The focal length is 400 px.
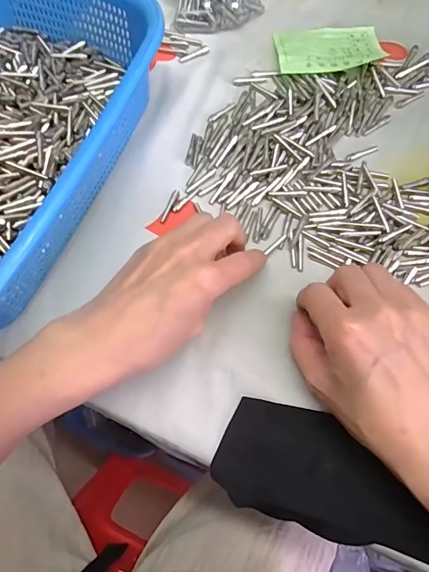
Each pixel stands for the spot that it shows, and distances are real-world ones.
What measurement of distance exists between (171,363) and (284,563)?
270 mm

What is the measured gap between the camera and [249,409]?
0.261 metres

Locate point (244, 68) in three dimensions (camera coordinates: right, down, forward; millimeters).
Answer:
(26, -191, 356)

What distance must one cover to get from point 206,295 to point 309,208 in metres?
0.128

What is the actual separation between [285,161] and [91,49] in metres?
0.193

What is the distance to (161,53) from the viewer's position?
1.179 ft

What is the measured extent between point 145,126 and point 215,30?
119 mm

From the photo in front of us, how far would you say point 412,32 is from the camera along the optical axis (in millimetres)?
365

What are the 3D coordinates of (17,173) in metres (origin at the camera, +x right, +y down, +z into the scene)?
(-0.142, -0.081, 0.290)

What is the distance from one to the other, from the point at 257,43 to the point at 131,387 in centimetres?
31.7

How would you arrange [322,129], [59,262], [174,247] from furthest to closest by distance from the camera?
[322,129]
[59,262]
[174,247]

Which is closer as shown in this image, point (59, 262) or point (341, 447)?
point (341, 447)

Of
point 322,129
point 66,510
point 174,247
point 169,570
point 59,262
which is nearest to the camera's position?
point 174,247

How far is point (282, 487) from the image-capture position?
24.7 centimetres

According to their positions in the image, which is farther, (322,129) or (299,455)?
(322,129)

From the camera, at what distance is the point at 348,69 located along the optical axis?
1.127 feet

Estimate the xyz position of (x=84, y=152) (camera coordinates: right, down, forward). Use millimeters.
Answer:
(-79, -81, 244)

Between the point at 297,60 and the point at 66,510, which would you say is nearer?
the point at 297,60

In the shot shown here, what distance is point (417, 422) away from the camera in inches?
8.15

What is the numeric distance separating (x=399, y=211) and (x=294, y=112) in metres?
0.116

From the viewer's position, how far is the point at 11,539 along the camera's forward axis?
408 millimetres

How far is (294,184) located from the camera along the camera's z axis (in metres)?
0.316

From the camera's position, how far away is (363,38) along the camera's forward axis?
364 millimetres
